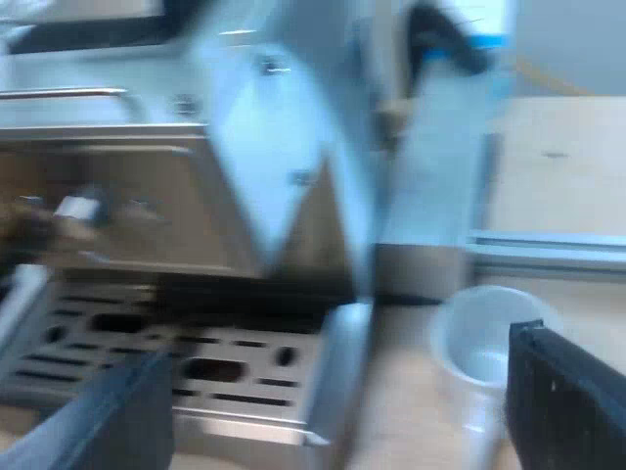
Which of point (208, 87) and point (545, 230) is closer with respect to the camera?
point (208, 87)

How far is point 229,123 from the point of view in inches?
9.84

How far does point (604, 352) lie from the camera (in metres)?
0.483

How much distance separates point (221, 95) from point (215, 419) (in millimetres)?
282

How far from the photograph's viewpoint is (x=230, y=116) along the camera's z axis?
25.1 cm

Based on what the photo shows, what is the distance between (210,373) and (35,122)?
0.272 m

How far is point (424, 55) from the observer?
26.70 inches

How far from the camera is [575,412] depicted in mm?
85

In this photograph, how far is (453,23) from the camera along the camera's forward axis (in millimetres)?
629

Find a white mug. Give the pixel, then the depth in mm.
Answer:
(480, 343), 464 mm

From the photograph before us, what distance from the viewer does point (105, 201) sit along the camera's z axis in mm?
287

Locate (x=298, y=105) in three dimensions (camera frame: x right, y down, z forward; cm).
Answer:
(-1.2, -7.5, 31.9)

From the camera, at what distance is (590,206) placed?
0.578 m

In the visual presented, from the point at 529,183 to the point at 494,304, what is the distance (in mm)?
219

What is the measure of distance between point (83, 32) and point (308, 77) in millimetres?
115

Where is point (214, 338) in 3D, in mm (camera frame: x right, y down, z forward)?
(-90, 77, 500)

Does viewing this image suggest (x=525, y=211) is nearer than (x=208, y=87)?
No

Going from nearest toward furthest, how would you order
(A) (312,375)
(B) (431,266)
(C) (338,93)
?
(C) (338,93) → (A) (312,375) → (B) (431,266)
